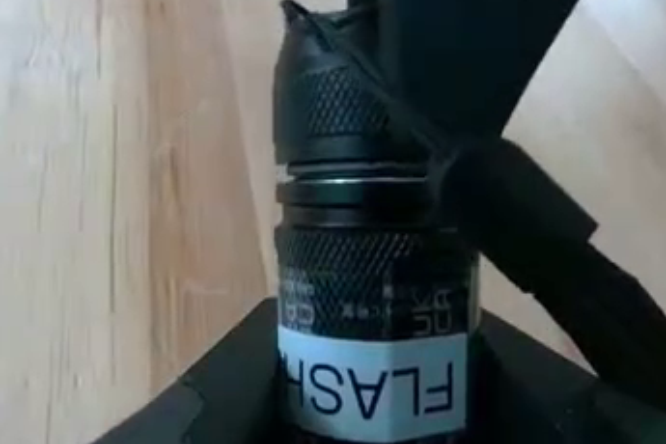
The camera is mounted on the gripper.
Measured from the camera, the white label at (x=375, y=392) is 73 millimeters away.
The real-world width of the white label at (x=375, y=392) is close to 12 millimeters.
